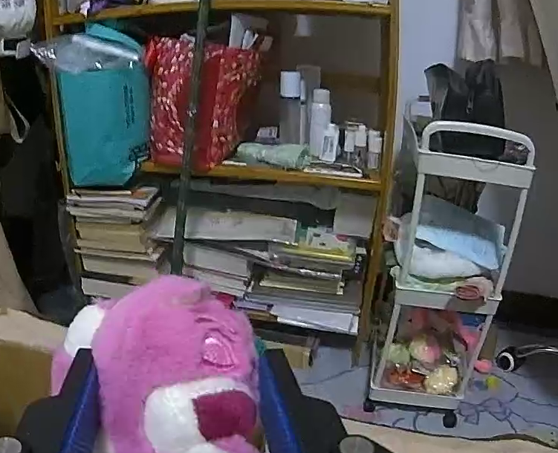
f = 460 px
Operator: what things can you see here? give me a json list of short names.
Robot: ["pink plush toy", "wooden shelf", "teal bag", "red patterned bag", "bottles", "stacks of books and papers", "white rolling cart", "black bag"]
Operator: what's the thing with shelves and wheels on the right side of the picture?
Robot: it's a white rolling cart with three tiers.
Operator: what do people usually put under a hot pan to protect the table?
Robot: a trivet or heat-proof mat
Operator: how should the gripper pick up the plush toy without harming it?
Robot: close the jaws gently around its soft body and stop once it's held, so the fabric doesn't get pinched or torn.
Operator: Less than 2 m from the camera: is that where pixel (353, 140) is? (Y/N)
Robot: Y
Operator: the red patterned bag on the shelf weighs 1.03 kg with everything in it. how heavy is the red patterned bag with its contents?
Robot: 1.03 kg
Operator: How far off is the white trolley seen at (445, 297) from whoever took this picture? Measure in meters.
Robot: approx. 0.742 m
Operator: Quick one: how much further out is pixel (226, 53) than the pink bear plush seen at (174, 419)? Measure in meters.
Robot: approx. 0.710 m
